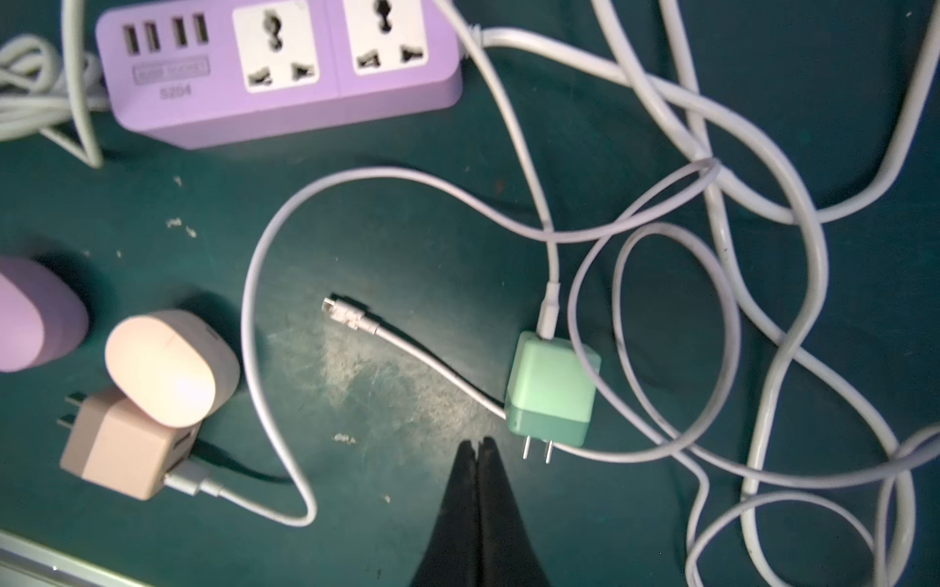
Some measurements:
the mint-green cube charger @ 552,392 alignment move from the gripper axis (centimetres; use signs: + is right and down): 4, 4
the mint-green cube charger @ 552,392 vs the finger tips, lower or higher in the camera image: higher
